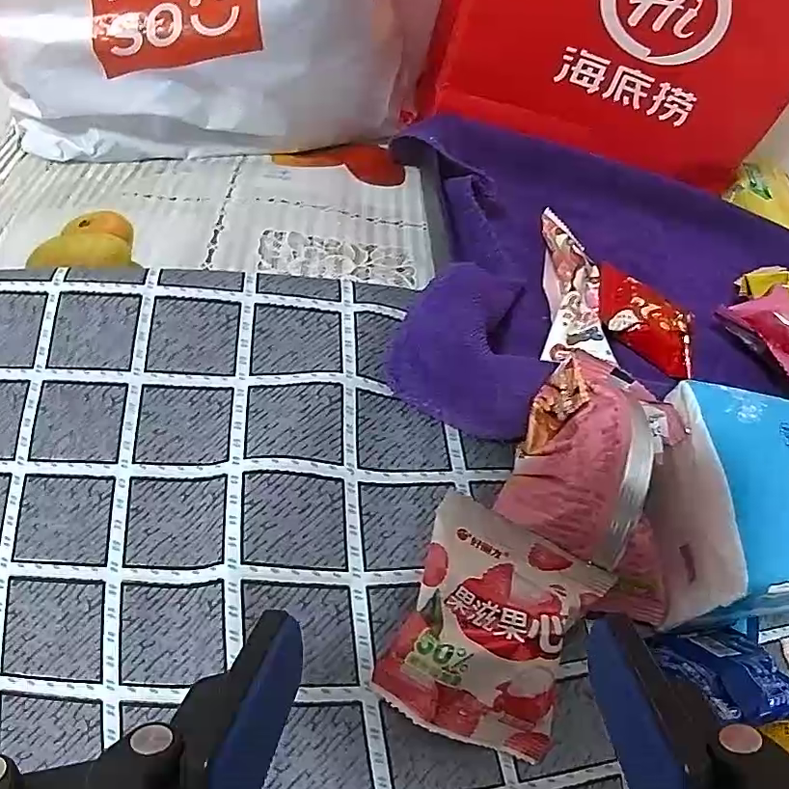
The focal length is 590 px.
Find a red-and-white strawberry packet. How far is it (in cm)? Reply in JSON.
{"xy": [468, 666], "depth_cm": 17.1}
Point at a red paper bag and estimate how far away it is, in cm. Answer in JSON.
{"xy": [639, 3], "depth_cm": 25.2}
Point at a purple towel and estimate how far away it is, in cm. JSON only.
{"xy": [463, 361], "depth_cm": 21.5}
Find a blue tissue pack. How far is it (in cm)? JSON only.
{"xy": [779, 503], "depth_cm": 19.1}
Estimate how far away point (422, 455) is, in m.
0.229
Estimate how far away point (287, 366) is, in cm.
22.7
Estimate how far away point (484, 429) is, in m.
0.227
